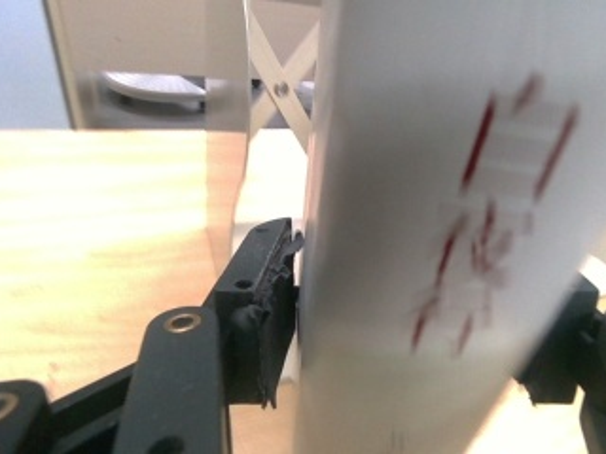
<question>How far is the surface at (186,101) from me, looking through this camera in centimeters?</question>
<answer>172.4 centimeters</answer>
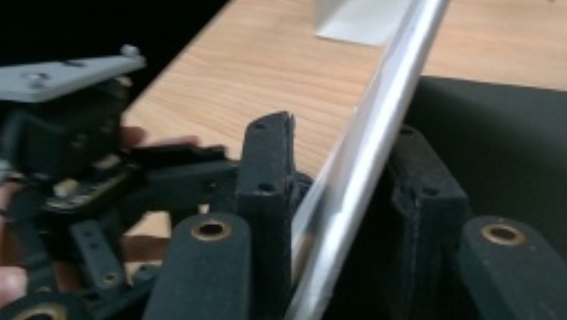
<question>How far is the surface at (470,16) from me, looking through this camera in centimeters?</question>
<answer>30.5 centimeters</answer>
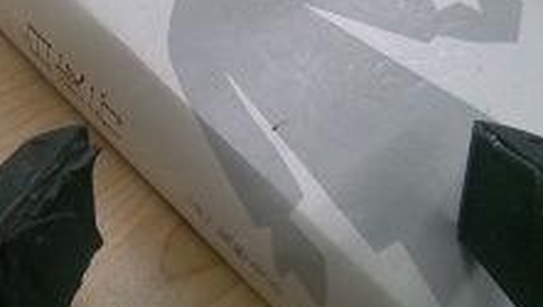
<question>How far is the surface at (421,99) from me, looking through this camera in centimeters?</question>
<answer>11.6 centimeters</answer>
